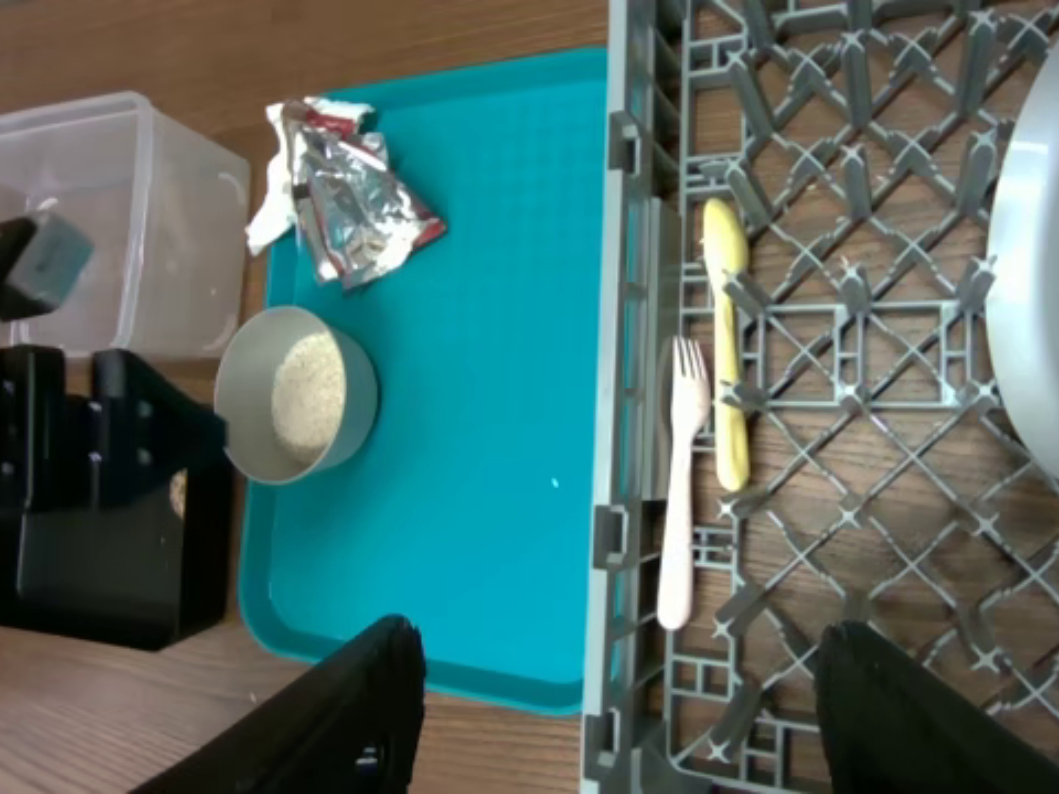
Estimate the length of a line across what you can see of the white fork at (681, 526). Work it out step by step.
Actual size ≈ 15.4 cm
Endpoints: (675, 630), (693, 343)
Apparent size = sqrt((693 - 675)^2 + (630 - 343)^2) = 288 px
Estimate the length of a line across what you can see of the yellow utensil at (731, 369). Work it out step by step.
Actual size ≈ 15.5 cm
Endpoints: (722, 201), (739, 489)
Apparent size = sqrt((739 - 722)^2 + (489 - 201)^2) = 289 px
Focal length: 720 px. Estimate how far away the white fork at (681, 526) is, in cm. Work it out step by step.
Distance = focal length * actual size / apparent size = 720 * 15.4 / 288 = 38.5 cm
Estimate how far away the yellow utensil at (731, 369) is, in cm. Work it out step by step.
Distance = focal length * actual size / apparent size = 720 * 15.5 / 289 = 38.6 cm
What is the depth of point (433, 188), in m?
0.504
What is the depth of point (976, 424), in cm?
36.1
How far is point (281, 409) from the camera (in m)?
0.521
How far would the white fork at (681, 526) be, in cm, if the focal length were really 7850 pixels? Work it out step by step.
Distance = focal length * actual size / apparent size = 7850 * 15.4 / 288 = 419.8 cm
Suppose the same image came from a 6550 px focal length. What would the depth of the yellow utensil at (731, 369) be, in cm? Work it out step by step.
Distance = focal length * actual size / apparent size = 6550 * 15.5 / 289 = 351.3 cm
